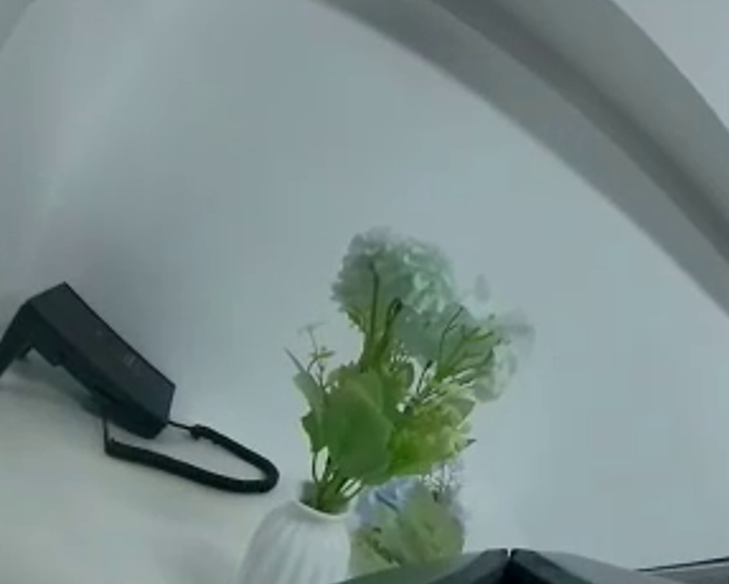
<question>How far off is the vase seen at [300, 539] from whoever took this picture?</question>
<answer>The vase seen at [300, 539] appears at a camera distance of 186 mm.</answer>
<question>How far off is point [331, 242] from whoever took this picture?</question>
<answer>Point [331, 242] appears at a camera distance of 528 mm.</answer>
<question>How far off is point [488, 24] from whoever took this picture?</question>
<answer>Point [488, 24] appears at a camera distance of 535 mm.</answer>
